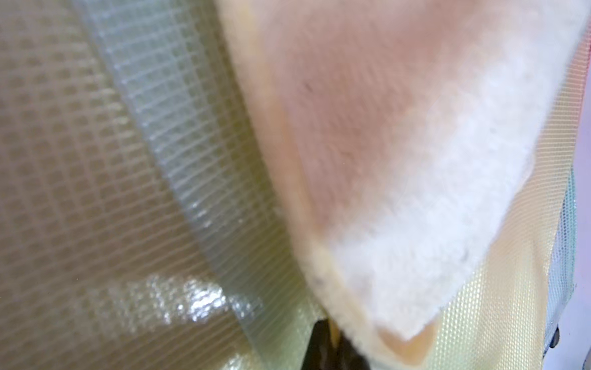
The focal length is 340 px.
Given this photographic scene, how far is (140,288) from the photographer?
0.080 m

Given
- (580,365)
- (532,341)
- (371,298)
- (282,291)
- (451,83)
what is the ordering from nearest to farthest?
(451,83)
(371,298)
(282,291)
(532,341)
(580,365)

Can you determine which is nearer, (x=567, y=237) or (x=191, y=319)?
(x=191, y=319)

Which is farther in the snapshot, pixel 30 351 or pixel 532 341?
pixel 532 341

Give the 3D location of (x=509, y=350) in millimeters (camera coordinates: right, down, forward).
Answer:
(146, 105, 226)

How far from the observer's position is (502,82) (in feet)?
0.205

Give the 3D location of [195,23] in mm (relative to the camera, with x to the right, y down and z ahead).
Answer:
(-18, -28, 63)

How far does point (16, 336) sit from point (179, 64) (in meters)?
0.055

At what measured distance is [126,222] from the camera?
7.3cm

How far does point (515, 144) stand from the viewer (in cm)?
7.0

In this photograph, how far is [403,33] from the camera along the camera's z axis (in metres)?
0.060

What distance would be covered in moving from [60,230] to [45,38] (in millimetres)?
31

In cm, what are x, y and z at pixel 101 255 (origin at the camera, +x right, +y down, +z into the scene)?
(-3.8, 1.3, 7.2)

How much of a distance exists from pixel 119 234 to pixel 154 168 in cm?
1.4

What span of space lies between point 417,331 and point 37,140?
9.1 cm

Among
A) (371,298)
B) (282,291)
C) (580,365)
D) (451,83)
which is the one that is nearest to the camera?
(451,83)

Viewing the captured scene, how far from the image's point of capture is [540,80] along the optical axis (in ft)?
0.211

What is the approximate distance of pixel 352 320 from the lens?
8.0 centimetres

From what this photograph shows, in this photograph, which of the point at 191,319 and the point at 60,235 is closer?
the point at 60,235

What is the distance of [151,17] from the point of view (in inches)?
2.36

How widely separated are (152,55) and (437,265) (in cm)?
7.7

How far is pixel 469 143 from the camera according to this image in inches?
2.62

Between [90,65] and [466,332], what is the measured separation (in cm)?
19.8
